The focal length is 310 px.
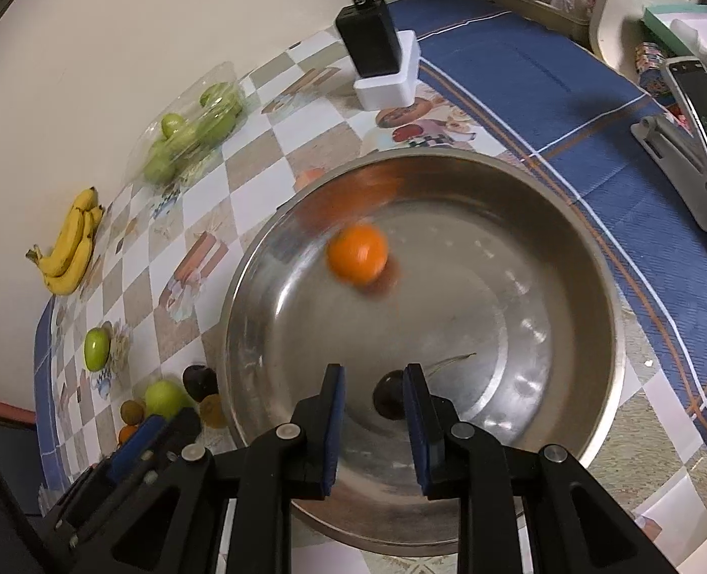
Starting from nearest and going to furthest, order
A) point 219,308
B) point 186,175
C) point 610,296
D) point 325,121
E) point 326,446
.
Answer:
1. point 326,446
2. point 610,296
3. point 219,308
4. point 325,121
5. point 186,175

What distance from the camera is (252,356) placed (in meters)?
0.20

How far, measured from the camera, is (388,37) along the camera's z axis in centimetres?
18.5

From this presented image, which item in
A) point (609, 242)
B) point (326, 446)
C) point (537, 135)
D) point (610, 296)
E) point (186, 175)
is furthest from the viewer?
point (186, 175)

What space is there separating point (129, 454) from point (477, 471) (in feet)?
0.59

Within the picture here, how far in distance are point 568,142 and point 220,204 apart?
0.32m

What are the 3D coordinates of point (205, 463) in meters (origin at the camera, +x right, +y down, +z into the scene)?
(-0.039, 0.046, 0.064)

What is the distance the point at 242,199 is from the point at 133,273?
0.610 feet

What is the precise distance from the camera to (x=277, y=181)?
26.2 centimetres

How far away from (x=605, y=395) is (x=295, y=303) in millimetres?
195

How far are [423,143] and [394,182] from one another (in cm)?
5.7

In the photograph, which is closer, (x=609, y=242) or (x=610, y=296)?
(x=610, y=296)

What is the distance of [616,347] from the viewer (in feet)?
0.34

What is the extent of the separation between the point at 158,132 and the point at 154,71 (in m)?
0.11

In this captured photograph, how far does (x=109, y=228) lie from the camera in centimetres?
40.4

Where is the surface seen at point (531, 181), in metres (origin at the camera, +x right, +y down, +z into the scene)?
(0.100, -0.061, 0.147)

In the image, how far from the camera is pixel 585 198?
0.16 meters

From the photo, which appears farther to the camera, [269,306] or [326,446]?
[269,306]

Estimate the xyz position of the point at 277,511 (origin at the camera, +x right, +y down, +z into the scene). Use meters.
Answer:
(-0.017, 0.047, 0.051)

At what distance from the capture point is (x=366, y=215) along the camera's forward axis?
8.25 inches

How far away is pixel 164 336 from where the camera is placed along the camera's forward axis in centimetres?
25.9

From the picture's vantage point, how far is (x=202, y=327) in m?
0.24

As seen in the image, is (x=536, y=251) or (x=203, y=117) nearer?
(x=536, y=251)
